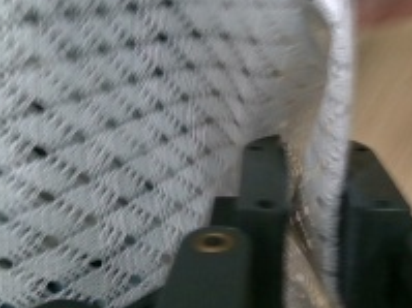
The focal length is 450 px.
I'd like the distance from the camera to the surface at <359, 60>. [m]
Somewhere near 0.190 meters.
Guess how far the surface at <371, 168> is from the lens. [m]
Depth: 0.091 meters.
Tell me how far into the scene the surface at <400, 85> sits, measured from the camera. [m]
It's 0.181 meters away.
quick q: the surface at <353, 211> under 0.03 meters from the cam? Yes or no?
No
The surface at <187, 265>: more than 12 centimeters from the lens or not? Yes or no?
No
